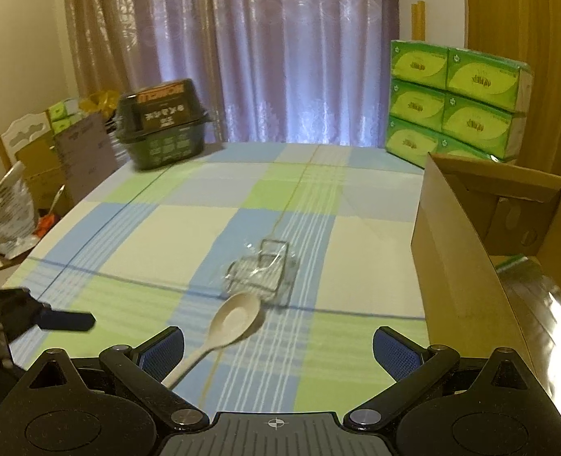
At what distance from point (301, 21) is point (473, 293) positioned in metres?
1.432

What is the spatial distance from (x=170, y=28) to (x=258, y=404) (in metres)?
1.621

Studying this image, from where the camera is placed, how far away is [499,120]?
0.373 metres

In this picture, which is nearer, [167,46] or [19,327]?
[19,327]

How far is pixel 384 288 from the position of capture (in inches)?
12.37

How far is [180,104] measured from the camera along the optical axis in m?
0.570

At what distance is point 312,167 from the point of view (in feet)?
1.873

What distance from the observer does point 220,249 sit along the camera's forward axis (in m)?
0.383

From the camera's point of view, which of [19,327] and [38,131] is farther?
[38,131]

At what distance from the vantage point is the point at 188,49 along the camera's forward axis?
1.272 metres

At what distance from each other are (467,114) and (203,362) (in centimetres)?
53.1

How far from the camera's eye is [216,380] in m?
0.235

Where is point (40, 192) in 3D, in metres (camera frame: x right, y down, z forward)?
(-0.988, -0.173, 0.971)

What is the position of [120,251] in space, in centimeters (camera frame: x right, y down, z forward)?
(-22.9, 3.0, 39.3)

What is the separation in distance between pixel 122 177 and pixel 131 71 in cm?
118.3

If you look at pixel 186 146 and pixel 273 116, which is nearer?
pixel 186 146

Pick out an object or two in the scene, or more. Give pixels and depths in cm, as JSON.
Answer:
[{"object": "open cardboard box", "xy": [456, 259], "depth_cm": 20.6}, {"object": "dark green tub", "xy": [164, 131], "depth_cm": 57.4}]

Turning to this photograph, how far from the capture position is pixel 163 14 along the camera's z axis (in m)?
1.182
